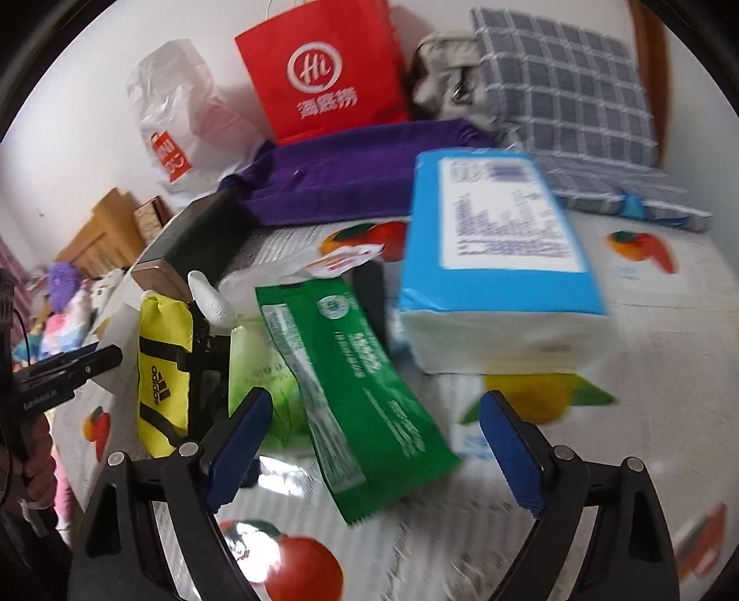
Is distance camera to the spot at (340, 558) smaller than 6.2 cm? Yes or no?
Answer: no
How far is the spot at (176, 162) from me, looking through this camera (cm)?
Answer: I'd say 35.4 cm.
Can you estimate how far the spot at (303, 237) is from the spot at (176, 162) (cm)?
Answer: roughly 35.1 cm
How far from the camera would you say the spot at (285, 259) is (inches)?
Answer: 9.2 in from the camera.
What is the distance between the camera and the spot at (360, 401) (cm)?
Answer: Depth: 12.1 cm.
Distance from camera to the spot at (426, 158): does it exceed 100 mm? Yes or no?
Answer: yes
